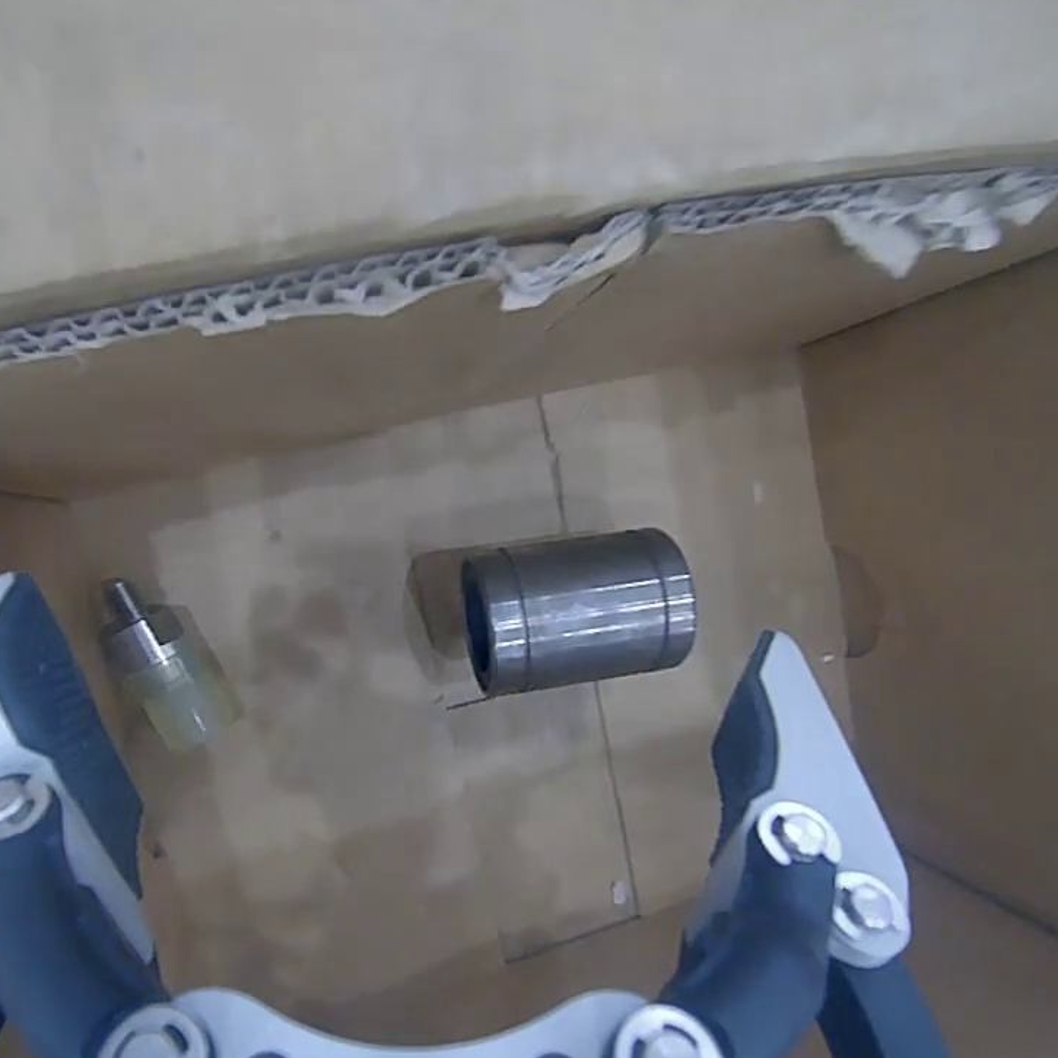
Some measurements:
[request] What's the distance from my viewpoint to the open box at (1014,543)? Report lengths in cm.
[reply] About 21.1 centimetres from the camera.
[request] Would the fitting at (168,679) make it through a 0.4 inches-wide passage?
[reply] No
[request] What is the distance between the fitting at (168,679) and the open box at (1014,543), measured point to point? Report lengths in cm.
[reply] About 26.7 centimetres.
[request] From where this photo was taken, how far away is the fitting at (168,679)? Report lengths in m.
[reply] Looks like 0.213 metres.
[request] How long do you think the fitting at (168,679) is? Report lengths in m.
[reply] Approximately 0.061 metres.
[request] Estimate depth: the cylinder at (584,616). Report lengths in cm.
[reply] Estimated at 21.6 centimetres.
